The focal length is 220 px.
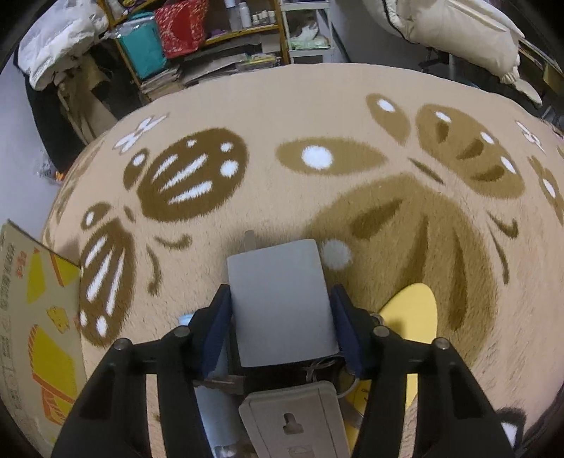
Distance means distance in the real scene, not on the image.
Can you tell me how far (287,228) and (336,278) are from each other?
4.6 cm

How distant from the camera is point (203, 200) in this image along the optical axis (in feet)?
0.544

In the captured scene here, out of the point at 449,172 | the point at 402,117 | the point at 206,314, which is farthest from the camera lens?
the point at 402,117

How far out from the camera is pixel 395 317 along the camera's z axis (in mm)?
108

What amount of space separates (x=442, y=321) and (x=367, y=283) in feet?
0.201

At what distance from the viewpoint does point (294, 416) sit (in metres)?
0.074

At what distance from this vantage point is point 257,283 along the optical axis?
0.107 metres

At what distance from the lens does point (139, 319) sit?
0.421 ft

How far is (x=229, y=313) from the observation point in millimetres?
102

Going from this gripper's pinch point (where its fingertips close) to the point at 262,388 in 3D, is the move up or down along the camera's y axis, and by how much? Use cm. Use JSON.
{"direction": "down", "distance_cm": 5.1}

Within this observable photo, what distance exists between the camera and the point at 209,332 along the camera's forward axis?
7.6cm

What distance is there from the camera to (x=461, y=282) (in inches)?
4.31

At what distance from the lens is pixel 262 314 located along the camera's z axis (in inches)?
3.96

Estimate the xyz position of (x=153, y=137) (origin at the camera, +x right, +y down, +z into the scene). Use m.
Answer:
(-0.164, -0.122, 0.222)

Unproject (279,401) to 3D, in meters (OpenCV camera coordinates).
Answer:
(-0.001, 0.078, 0.079)

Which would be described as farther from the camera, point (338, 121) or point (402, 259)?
point (338, 121)

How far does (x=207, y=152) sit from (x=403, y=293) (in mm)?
200

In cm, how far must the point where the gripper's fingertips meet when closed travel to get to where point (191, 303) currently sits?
6.3

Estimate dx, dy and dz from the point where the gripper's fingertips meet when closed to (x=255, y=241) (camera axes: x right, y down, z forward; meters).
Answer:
(-0.019, -0.032, 0.013)

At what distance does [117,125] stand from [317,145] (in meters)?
0.431

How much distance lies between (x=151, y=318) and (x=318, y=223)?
0.138 m

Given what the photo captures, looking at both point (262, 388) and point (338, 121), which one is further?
point (338, 121)

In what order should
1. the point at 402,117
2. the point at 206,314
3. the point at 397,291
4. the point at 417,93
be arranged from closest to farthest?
the point at 206,314, the point at 397,291, the point at 402,117, the point at 417,93

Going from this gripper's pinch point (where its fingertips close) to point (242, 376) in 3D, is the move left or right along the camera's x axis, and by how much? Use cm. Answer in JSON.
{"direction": "left", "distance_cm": 2.3}

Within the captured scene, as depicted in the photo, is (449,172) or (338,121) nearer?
(449,172)

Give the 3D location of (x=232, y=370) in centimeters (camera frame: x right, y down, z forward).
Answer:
(-2.9, 7.9, 10.5)

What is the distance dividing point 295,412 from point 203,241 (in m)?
0.124
